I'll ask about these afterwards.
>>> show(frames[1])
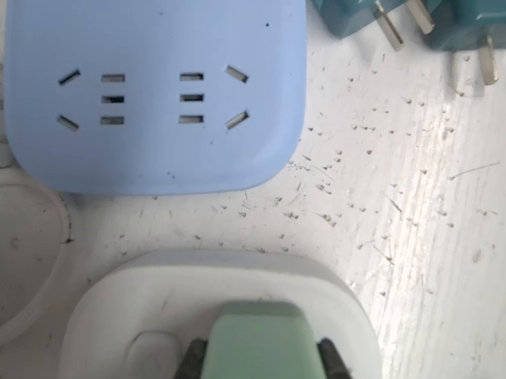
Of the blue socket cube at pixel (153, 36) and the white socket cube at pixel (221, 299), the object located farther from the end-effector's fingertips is the blue socket cube.
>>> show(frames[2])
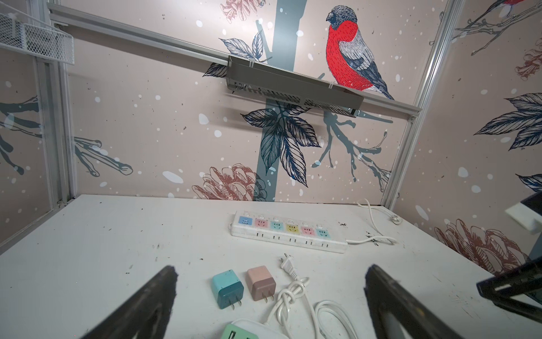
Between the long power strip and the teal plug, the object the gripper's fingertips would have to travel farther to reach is the long power strip.
